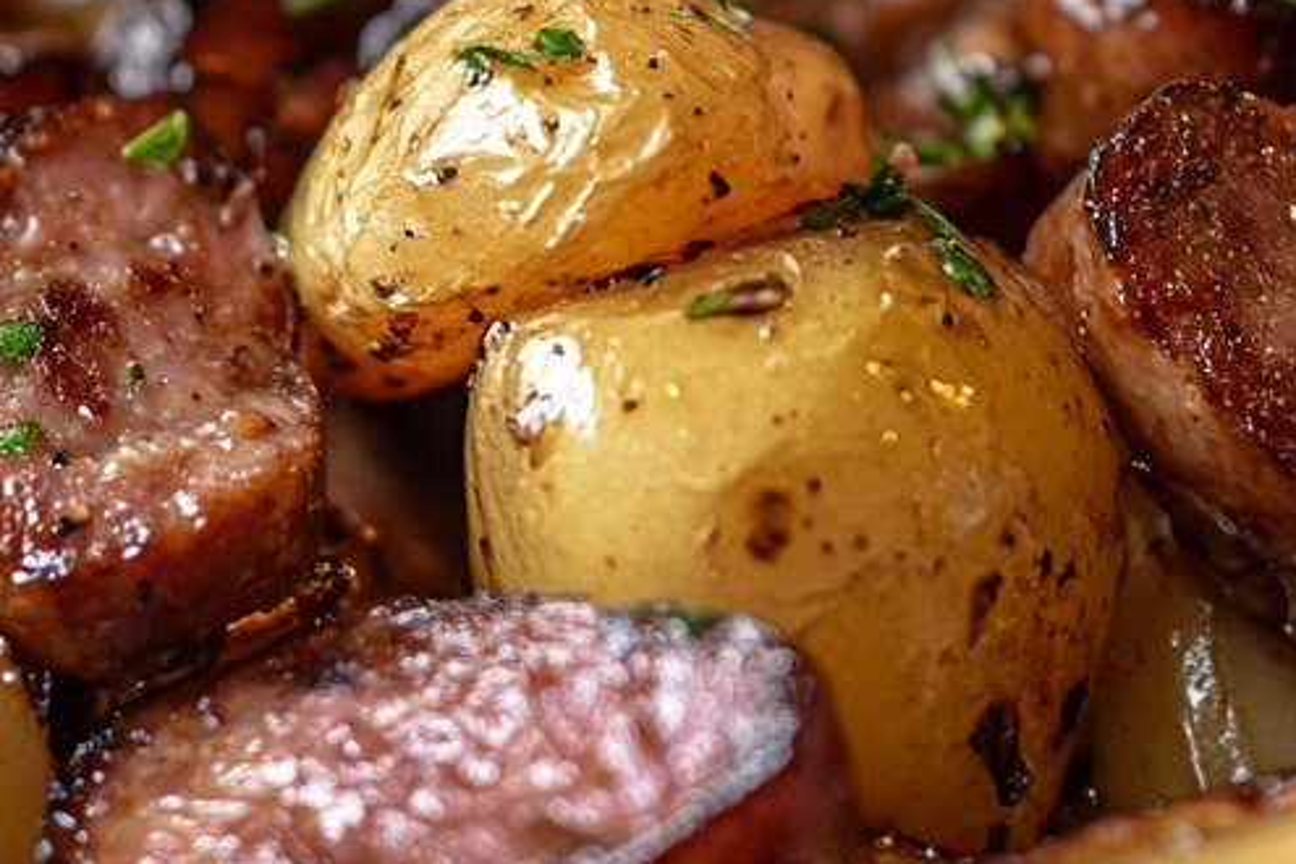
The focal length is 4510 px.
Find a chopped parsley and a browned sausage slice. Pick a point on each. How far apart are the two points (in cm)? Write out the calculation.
Chopped parsley: pixel (904, 205), depth ≈ 25.4 cm
Browned sausage slice: pixel (462, 852), depth ≈ 21.5 cm
Difference across the image ≈ 3.8 cm
Depth difference = 25.4 - 21.5 = 3.9 cm
Distance = √(difference across the image² + depth difference²) = √(3.8² + 3.9²) = 5.4 cm
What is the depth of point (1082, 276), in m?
0.25
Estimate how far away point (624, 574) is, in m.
0.24
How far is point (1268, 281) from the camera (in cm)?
24.6
